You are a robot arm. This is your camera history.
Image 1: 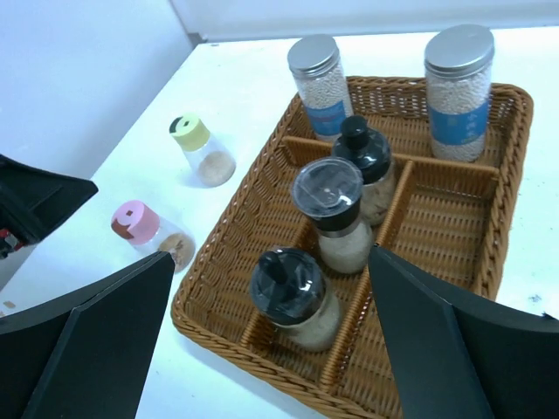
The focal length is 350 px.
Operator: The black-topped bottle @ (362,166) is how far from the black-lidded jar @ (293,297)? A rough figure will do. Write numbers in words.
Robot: Fourteen centimetres.
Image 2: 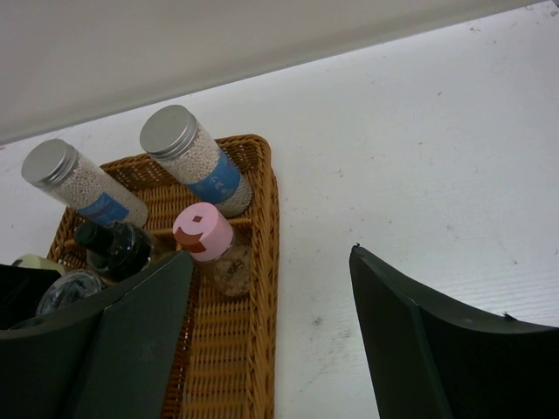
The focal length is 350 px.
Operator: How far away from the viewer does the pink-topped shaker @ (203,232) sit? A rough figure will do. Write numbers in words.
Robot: Thirty-one centimetres.
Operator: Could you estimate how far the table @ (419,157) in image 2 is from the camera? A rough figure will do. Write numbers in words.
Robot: Forty-two centimetres.
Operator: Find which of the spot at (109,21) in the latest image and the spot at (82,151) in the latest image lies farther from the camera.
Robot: The spot at (82,151) in the latest image.
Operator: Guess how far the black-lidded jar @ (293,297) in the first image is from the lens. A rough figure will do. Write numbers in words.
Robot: Twenty-seven centimetres.
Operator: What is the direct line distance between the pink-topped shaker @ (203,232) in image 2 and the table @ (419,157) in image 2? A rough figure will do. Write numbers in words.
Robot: Twenty-eight centimetres.
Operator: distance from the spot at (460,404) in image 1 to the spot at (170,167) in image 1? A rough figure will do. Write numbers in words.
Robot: Fifty-nine centimetres.
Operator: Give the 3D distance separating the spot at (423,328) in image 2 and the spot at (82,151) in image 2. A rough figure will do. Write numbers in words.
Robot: Seventy centimetres.
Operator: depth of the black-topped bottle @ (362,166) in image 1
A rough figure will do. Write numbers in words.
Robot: Thirty-three centimetres.
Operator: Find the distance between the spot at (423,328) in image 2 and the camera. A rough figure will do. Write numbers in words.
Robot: Seven centimetres.
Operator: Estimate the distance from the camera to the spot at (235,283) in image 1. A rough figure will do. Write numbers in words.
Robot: Forty-three centimetres.
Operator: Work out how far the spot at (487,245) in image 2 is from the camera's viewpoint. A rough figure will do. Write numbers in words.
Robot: Thirty-five centimetres.
